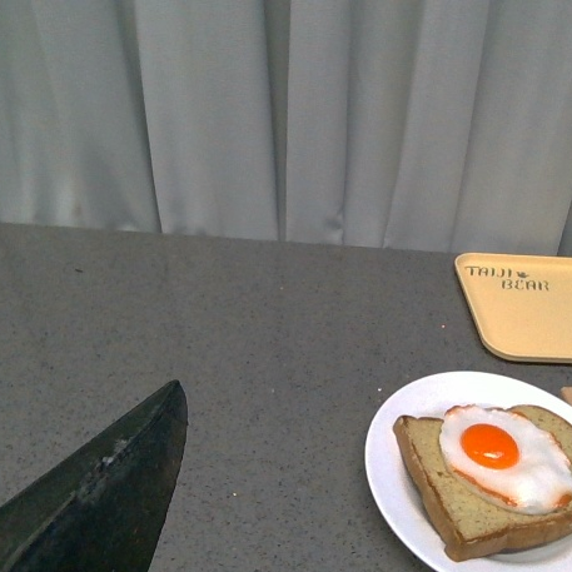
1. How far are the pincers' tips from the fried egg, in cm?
27.5
